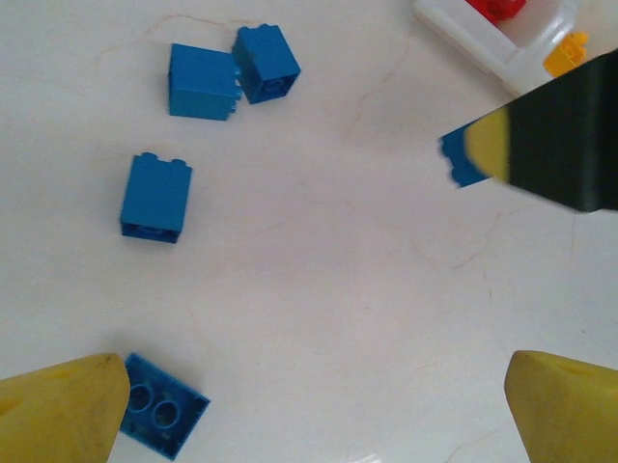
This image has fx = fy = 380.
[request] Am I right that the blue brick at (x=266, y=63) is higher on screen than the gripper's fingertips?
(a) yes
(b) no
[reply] a
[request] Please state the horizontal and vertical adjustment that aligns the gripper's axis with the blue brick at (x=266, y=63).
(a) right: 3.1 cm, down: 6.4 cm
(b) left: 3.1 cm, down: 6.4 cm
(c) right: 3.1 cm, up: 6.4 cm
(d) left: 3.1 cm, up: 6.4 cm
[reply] d
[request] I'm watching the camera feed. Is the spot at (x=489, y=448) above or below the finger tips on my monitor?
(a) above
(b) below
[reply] b
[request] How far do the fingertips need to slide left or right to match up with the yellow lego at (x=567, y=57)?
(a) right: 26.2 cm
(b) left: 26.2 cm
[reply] a
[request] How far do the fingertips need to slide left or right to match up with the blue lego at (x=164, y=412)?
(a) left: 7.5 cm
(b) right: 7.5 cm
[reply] a
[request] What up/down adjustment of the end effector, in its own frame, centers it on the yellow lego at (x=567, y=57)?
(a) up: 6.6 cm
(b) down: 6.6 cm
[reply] a
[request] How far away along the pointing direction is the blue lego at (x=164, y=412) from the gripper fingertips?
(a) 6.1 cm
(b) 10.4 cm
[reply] a
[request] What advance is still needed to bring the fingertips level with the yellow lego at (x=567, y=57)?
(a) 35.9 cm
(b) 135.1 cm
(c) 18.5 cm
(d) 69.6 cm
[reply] a
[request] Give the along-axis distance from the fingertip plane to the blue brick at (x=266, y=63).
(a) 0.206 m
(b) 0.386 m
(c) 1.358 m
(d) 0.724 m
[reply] a
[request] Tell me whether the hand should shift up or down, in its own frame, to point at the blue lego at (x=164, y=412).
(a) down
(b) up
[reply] a
